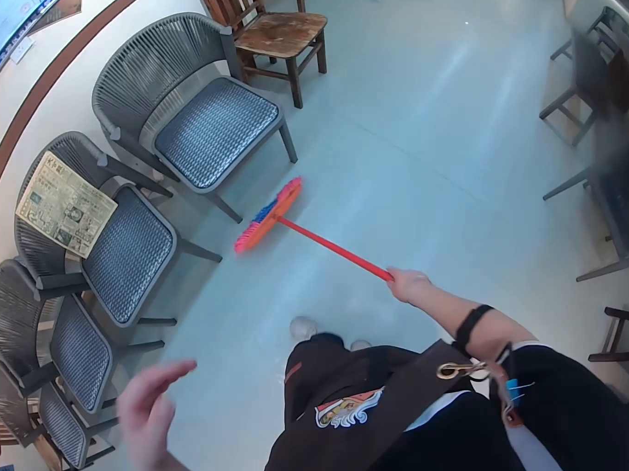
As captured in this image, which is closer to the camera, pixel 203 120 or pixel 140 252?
pixel 140 252

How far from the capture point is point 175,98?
119.1cm

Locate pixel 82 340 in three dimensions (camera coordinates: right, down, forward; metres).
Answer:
(-0.992, 0.438, 0.824)

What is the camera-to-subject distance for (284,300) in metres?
1.29

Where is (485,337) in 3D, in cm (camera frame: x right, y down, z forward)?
(24.0, 14.6, 32.9)

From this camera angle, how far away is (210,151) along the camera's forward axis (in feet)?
3.19

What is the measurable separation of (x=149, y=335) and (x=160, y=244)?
62.4cm

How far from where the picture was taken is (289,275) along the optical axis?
1.41m

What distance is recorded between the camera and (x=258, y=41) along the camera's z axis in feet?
3.50

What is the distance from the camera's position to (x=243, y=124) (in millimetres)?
979

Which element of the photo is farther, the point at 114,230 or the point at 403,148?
the point at 403,148

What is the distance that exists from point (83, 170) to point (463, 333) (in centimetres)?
122.5

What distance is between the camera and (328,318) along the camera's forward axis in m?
1.25

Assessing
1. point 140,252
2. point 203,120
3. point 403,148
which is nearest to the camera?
point 140,252

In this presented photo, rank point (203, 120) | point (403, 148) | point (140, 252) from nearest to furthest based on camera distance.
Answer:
1. point (140, 252)
2. point (203, 120)
3. point (403, 148)

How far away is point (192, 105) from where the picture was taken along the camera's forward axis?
1.04 meters

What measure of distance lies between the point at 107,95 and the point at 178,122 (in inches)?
13.81

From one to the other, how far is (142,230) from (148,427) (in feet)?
3.04

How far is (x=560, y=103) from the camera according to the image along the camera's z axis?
1.06 meters

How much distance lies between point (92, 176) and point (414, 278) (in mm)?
1123

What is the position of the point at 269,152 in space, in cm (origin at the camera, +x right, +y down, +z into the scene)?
(-20.5, -37.2, 121.6)

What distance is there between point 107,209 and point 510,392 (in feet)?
4.29
